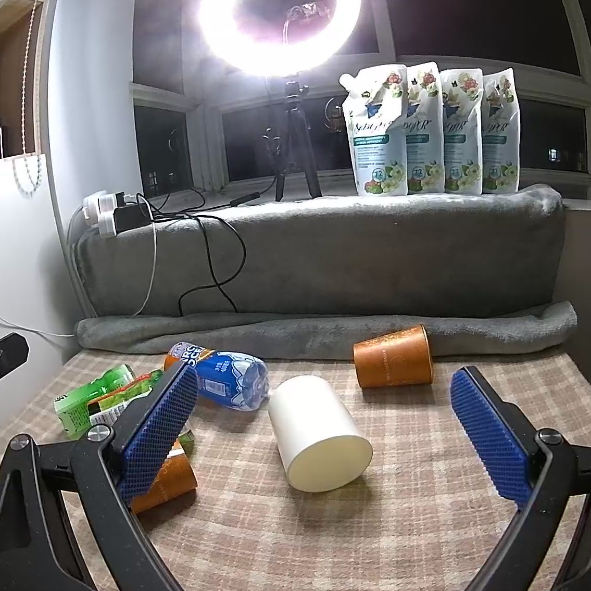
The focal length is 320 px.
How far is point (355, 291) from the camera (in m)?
0.43
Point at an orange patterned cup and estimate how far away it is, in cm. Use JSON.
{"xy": [399, 358], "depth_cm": 33.0}
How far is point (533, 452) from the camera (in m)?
0.06
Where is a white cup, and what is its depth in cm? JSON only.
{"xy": [324, 452], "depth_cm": 21.6}
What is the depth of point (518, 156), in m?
0.43
